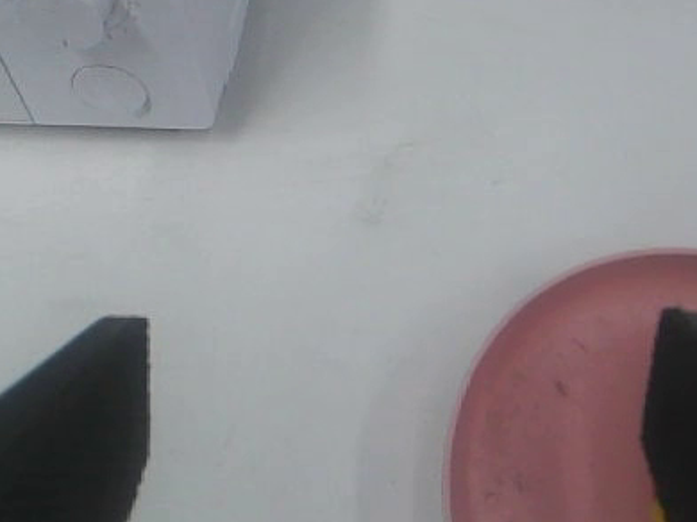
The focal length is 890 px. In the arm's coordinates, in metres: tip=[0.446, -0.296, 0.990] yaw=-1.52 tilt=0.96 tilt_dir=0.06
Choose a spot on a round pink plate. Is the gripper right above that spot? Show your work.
Round pink plate: pixel (576, 433)
Where the gripper would land: below the image
Error right in the image ≈ 0.077 m
Error up in the image ≈ 0.066 m
Image right, in the arm's axes = (cos(yaw), sin(yaw)) = (cos(-1.52), sin(-1.52)) = (0.051, -0.999)
Image up, in the arm's axes = (-sin(yaw), cos(yaw)) = (0.999, 0.051)
Move = error right × image right + error up × image up = 0.077 × (0.051, -0.999) + 0.066 × (0.999, 0.051) = (0.070, -0.074) m
Goal = tip + move = (0.446, -0.296) + (0.070, -0.074) = (0.516, -0.370) m
Length of the move = √(0.070² + (-0.074)²) = 0.102 m
Lined up (within 0.02 m)? 0.102 ≥ 0.02, so no
